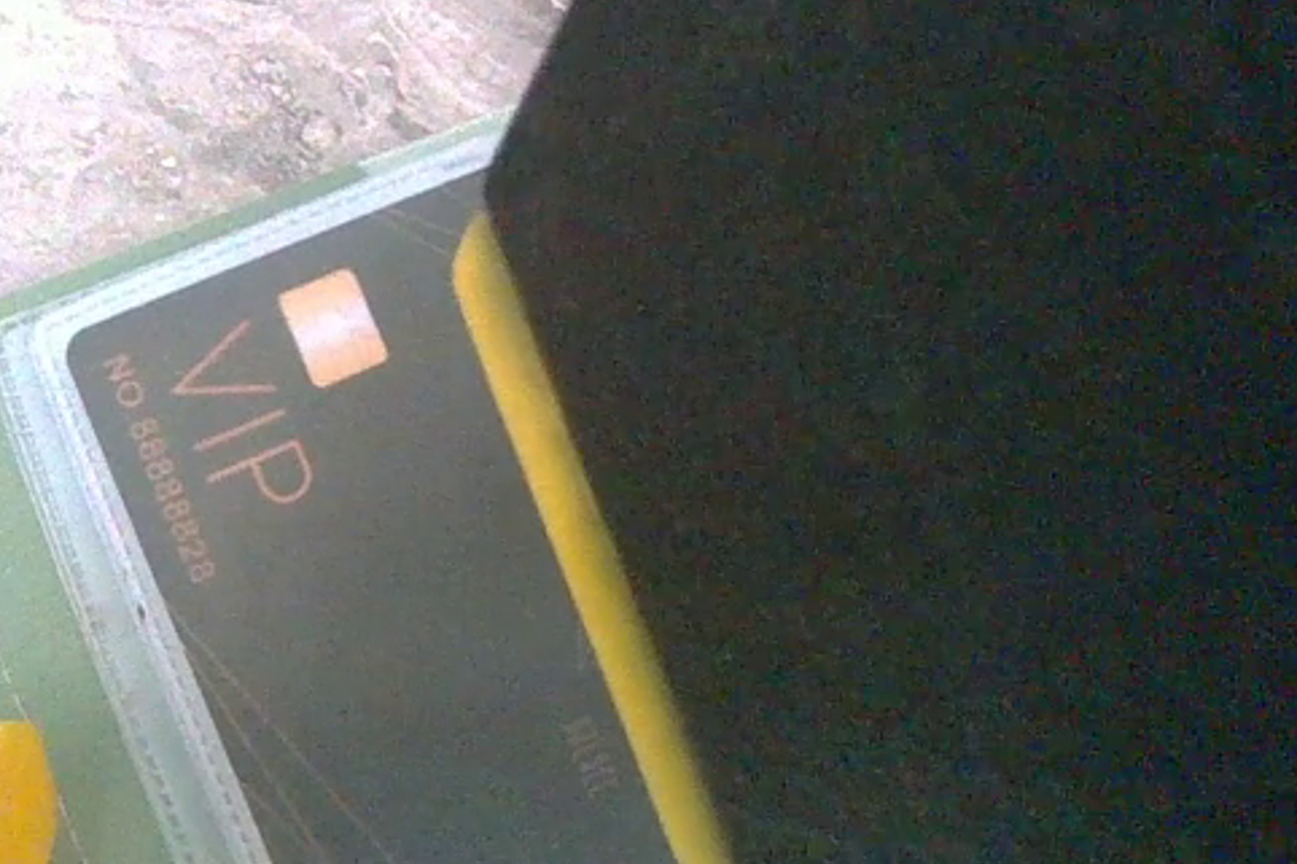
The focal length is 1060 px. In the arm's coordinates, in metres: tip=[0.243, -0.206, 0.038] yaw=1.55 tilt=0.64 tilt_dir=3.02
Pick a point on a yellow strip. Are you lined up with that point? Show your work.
Yellow strip: at (579, 547)
Going straight down, the gripper lands at: (514, 758)
Offset right in the image ≈ 0.000 m
Offset up in the image ≈ 0.019 m
Image right, in the arm's axes = (cos(yaw), sin(yaw)) = (cos(1.55), sin(1.55)) = (0.021, 1.000)
Image up, in the arm's axes = (-sin(yaw), cos(yaw)) = (-1.000, 0.021)
Move = offset right × image right + offset up × image up = 0.000 × (0.021, 1.000) + 0.019 × (-1.000, 0.021) = (-0.019, 0.000) m
New position = tip + move = (0.243, -0.206) + (-0.019, 0.000) = (0.224, -0.206) m
Distance to move = √((-0.019)² + 0.000²) = 0.019 m
Lined up (within 0.02 m)? 0.019 < 0.02, so yes
